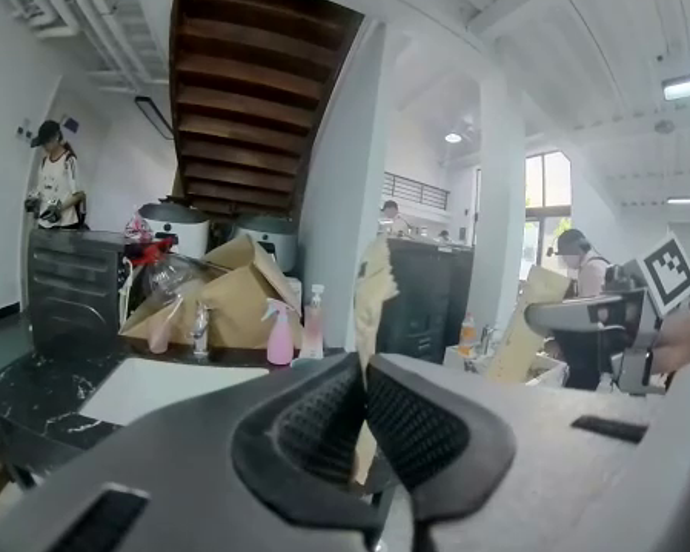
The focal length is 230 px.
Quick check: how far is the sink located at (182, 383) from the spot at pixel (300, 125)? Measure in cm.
202.6 cm.

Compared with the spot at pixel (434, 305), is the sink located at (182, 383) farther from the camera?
No.

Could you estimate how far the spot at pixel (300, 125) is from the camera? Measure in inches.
69.9 in.

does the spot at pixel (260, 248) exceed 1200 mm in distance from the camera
No.

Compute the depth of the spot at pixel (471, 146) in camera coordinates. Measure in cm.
169.2 cm.

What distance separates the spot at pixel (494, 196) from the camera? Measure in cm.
127.6 cm.

